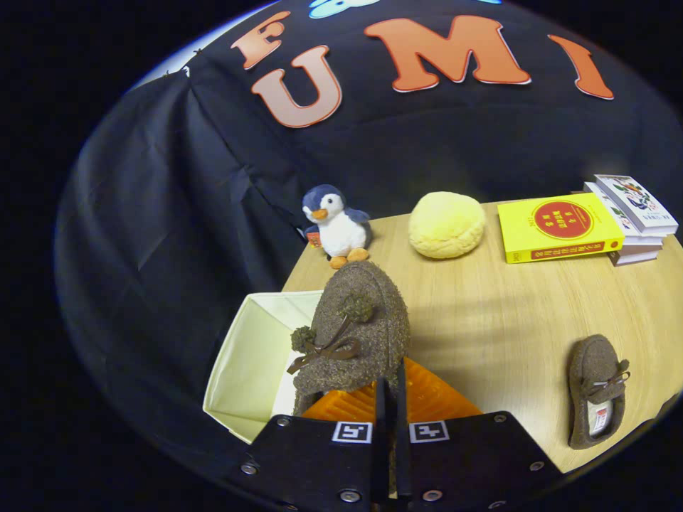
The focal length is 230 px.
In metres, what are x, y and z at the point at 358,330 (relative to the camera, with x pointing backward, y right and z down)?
(-0.125, 0.009, 0.048)

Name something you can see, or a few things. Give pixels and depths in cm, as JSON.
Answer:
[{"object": "brown shoe", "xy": [356, 328], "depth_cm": 12.7}, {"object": "open storage box", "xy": [243, 363], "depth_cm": 34.1}]

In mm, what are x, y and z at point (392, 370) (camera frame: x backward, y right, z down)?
(-106, 24, 68)

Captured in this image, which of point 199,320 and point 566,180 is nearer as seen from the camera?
point 566,180

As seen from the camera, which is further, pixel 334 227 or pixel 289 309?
pixel 334 227

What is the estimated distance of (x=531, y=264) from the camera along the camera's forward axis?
342mm

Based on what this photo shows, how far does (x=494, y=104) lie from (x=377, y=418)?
69.3 centimetres

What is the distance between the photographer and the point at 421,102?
1.506ft

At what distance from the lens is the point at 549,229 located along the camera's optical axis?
32.3cm

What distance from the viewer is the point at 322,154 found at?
29.27 inches

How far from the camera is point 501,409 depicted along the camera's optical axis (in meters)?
0.20

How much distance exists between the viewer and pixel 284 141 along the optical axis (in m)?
0.75

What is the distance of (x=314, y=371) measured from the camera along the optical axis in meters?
0.11

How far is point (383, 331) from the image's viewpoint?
0.398 feet

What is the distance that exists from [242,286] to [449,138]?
98.4cm

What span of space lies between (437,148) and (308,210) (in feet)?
1.33

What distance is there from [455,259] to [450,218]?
0.11m

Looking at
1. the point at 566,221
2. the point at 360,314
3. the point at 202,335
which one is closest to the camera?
the point at 360,314
